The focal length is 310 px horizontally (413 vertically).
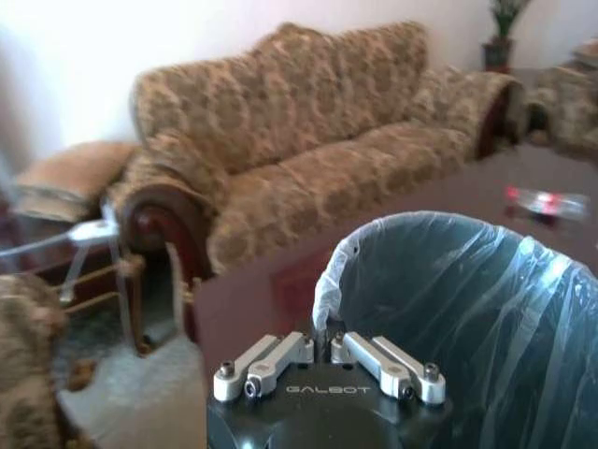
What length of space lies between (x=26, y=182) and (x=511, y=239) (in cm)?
194.7

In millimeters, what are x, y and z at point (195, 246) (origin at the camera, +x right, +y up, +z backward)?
(-490, -65, -1378)

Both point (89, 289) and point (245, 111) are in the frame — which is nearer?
point (89, 289)

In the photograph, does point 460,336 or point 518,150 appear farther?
point 518,150

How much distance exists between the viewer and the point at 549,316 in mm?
267

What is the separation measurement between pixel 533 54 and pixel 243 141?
300.9 cm

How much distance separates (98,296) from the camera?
1357 millimetres

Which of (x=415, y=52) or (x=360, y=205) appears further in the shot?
(x=415, y=52)

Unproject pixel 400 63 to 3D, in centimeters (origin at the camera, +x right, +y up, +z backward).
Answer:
(69.5, 88.4, -218.0)

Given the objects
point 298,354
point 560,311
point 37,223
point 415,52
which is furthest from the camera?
point 415,52

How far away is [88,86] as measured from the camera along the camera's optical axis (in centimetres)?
179.0

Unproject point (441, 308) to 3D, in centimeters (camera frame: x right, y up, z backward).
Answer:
(14.7, -6.5, -32.3)

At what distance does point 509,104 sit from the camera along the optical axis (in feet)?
6.277

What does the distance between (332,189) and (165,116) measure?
3.245ft

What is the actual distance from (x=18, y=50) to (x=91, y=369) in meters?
1.485

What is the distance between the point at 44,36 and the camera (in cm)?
166.1

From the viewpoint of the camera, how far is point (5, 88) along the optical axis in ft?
5.429

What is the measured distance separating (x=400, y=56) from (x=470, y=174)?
1.181 meters

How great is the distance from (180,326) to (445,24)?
108.36 inches

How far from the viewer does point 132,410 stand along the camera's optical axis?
1294 millimetres

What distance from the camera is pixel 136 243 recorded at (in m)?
1.279

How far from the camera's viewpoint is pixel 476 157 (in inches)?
72.28

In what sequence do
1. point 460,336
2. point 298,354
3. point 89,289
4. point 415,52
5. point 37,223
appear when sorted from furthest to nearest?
point 415,52
point 37,223
point 89,289
point 460,336
point 298,354
